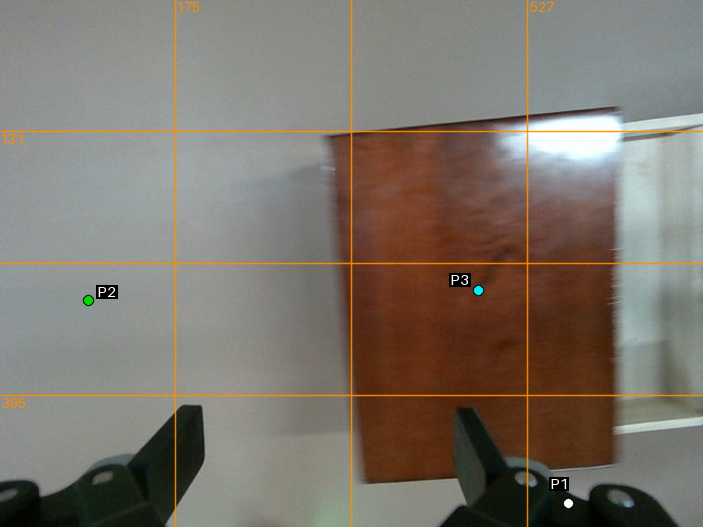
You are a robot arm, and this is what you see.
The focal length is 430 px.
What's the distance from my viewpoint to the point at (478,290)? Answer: 396 mm
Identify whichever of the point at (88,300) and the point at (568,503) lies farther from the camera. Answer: The point at (88,300)
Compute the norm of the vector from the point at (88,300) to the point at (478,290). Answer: 567 mm
